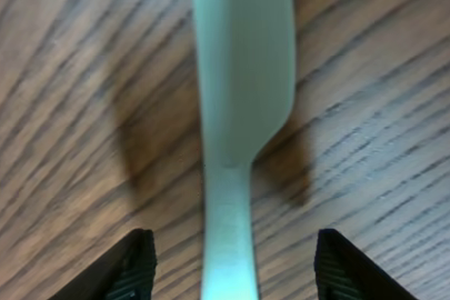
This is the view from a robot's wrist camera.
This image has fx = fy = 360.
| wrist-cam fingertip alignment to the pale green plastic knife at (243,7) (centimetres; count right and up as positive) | +0.3, +5.9 |
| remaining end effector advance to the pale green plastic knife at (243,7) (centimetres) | 0.9 |
